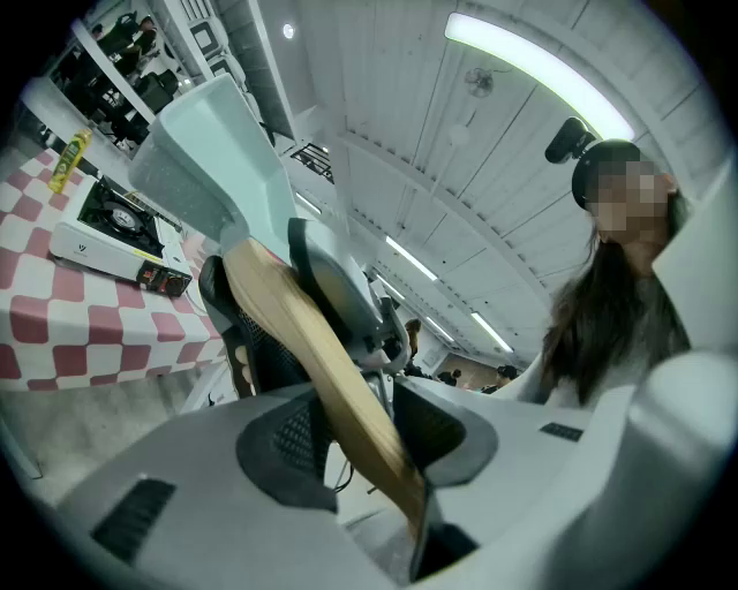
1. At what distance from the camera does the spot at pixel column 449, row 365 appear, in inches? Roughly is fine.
Approx. 182 inches
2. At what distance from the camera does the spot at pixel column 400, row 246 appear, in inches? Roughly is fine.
Approx. 125 inches
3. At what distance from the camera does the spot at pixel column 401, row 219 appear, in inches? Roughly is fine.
Approx. 119 inches
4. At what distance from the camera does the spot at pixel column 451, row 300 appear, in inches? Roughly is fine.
Approx. 148 inches
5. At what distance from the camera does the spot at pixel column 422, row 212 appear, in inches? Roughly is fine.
Approx. 98 inches
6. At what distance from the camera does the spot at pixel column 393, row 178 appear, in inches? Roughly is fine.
Approx. 90 inches
